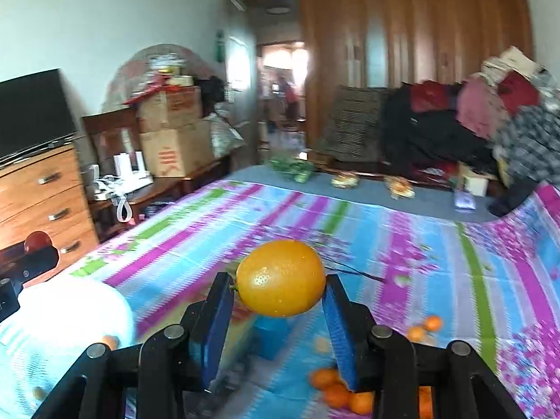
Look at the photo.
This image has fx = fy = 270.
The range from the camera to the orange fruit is 4 in.
